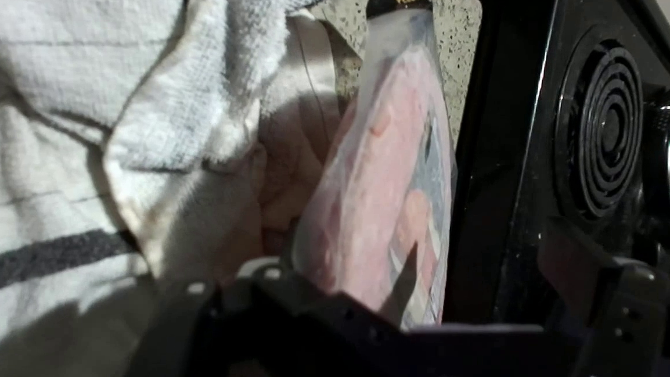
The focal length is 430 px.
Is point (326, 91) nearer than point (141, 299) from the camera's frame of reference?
No

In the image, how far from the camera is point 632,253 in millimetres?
492

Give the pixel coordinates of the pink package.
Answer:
(380, 166)

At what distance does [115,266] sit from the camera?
0.515ft

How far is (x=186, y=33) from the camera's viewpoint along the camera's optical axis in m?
0.145

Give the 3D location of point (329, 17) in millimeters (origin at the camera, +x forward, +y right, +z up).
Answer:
(232, -3, 94)

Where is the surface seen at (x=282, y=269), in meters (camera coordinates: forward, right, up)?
(0.119, -0.015, -0.022)

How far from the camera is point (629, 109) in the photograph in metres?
0.395

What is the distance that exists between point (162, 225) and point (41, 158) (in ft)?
0.148

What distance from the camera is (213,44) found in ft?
0.500

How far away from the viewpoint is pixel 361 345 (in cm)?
8.2

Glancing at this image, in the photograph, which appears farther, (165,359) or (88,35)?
(88,35)

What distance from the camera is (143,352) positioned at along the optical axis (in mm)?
88

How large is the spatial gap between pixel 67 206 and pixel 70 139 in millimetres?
24

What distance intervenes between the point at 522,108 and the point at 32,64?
0.904 ft

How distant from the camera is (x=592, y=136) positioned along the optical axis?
347 mm

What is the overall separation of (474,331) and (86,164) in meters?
0.142

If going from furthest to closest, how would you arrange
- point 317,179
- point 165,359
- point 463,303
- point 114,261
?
point 463,303
point 317,179
point 114,261
point 165,359
